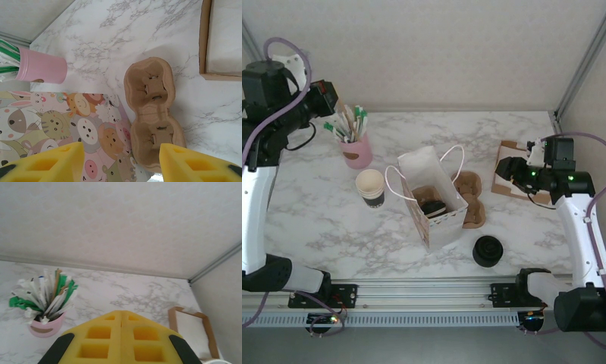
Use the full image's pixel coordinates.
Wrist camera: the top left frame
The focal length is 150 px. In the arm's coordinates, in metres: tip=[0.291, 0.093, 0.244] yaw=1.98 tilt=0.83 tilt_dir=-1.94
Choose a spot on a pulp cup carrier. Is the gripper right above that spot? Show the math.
Pulp cup carrier: pixel (153, 114)
Going straight down, the gripper lands at: (200, 123)
Error right in the picture ≈ -0.069 m
Error up in the picture ≈ 0.017 m
Picture right, in the arm's axes = (cos(yaw), sin(yaw)) = (cos(1.98), sin(1.98)) = (-0.398, 0.917)
Picture up, in the arm's axes = (-sin(yaw), cos(yaw)) = (-0.917, -0.398)
Move = error right * picture right + error up * picture up = -0.069 * (-0.398, 0.917) + 0.017 * (-0.917, -0.398) = (0.012, -0.070) m
New position = tip + move = (0.291, 0.093) + (0.012, -0.070) = (0.303, 0.023) m
Distance to move = sqrt(0.012^2 + (-0.070)^2) = 0.071 m
Lined up (within 0.02 m)? 0.071 >= 0.02, so no
